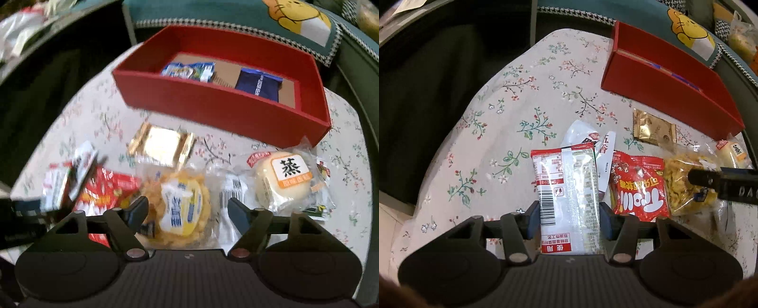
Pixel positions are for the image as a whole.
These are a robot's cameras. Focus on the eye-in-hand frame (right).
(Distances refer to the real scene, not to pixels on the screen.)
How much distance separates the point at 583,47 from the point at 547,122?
0.708 feet

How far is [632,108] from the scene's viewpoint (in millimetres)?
245

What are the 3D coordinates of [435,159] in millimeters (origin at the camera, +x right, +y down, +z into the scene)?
(-232, -8, 240)

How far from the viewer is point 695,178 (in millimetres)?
151

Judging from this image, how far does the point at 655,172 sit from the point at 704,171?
57 millimetres

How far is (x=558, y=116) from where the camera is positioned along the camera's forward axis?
216 millimetres

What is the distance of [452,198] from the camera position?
0.149 metres

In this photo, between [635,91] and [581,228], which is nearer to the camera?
[581,228]

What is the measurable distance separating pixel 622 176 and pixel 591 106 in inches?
4.33

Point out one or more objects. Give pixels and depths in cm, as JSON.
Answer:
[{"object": "flowered counter", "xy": [512, 99], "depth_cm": 21.4}, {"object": "red packet", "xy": [638, 182], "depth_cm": 17.3}, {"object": "white torn-looking wrapper", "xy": [582, 135], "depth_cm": 18.9}, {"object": "red-and-white snack packet", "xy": [566, 189], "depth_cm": 15.3}]

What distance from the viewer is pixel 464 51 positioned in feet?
1.018

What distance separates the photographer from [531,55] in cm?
27.1

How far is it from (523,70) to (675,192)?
0.273 m

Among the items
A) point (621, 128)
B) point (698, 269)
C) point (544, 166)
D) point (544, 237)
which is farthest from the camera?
point (621, 128)

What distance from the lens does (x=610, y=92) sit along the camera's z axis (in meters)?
0.252

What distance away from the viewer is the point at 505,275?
48 mm

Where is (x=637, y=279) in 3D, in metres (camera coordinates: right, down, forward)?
(0.023, 0.038, 0.047)
